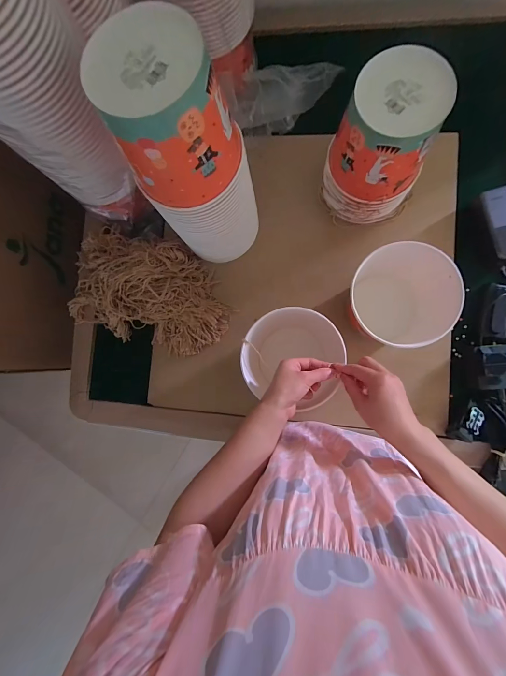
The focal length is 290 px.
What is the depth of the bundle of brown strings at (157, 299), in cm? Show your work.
Edge pixels: (77, 274), (229, 314)
Physical size ≈ 32.0 cm
Apparent size = √((229 − 77)² + (314 − 274)²) = 157 px
Depth = focal length × physical size ÷ apparent size = 290 × 32.0 ÷ 157 = 59.1 cm
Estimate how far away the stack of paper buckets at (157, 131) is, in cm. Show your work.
Edge pixels: (118, 13), (241, 257)
Physical size ≈ 40.8 cm
Apparent size = √((241 − 118)² + (257 − 13)²) = 273 px
Depth = focal length × physical size ÷ apparent size = 290 × 40.8 ÷ 273 = 43.3 cm
